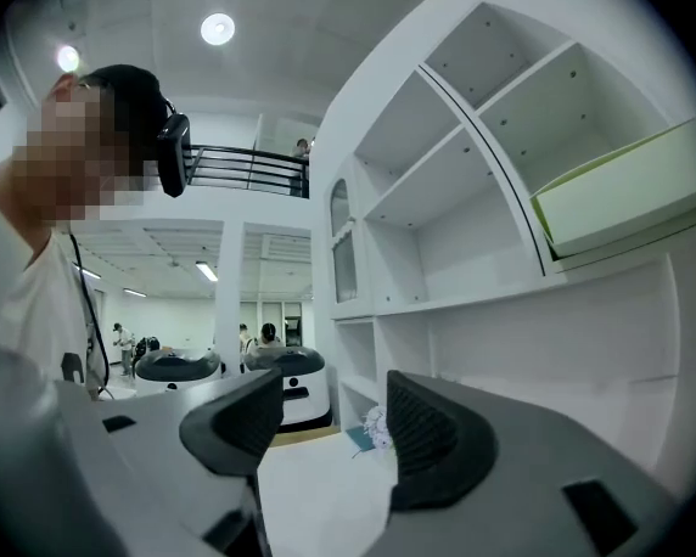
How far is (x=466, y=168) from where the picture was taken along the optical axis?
0.38 meters

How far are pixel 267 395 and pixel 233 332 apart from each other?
183.3 centimetres

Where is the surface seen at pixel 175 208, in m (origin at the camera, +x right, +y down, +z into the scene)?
(-1.846, -0.780, 1.465)

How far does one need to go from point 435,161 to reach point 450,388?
46.7cm

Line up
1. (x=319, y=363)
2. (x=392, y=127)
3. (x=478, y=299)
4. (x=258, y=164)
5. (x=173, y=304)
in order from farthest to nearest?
(x=173, y=304), (x=258, y=164), (x=319, y=363), (x=392, y=127), (x=478, y=299)

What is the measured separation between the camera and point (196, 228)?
68.16 inches

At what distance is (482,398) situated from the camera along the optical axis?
0.05 meters

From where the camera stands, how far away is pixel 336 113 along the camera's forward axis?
158.2 cm

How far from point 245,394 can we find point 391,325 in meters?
0.52

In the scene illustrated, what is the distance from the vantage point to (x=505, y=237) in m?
0.41

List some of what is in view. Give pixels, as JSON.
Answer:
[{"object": "green box", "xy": [627, 196]}]

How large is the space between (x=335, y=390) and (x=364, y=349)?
27.25 inches

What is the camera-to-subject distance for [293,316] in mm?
5229

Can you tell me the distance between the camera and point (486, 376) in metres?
0.43

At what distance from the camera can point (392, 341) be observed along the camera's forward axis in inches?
20.76

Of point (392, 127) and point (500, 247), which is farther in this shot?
point (392, 127)

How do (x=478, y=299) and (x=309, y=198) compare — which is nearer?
(x=478, y=299)

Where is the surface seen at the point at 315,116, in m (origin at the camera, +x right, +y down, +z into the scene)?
(-0.552, -3.014, 2.755)
